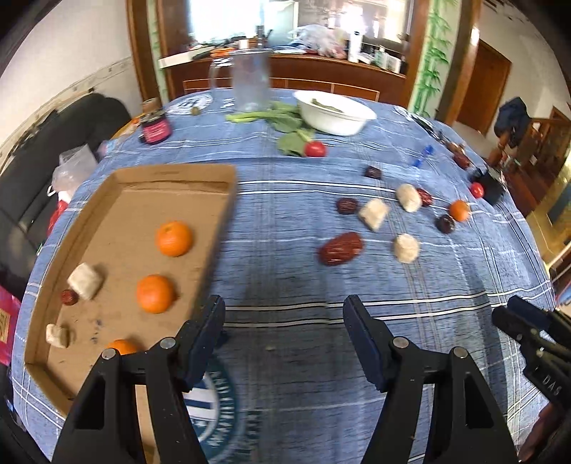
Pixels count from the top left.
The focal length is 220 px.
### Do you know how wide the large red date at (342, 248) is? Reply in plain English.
Around 2.4 centimeters, I'd say.

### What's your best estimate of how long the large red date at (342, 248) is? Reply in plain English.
It's 4.3 centimeters long.

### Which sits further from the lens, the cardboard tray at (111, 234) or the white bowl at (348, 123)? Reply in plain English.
The white bowl is deeper.

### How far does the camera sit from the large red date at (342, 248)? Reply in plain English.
Its depth is about 19.1 centimeters.

